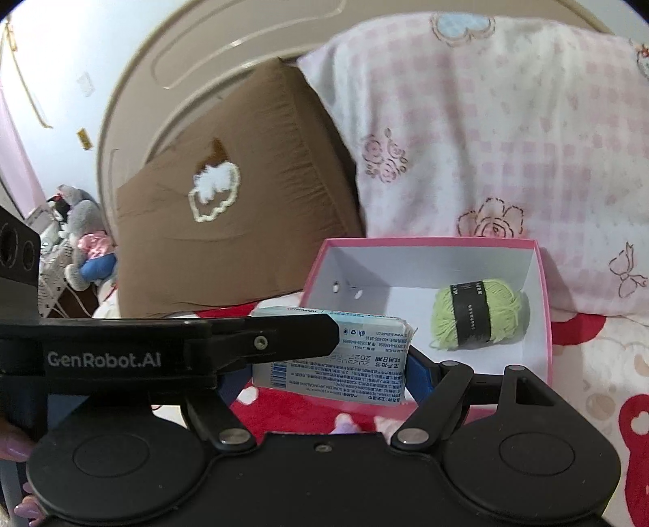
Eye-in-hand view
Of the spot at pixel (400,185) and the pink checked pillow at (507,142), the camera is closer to the pink checked pillow at (507,142).
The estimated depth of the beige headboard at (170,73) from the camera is 37.2 cm.
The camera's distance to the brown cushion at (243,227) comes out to 41.8 cm.
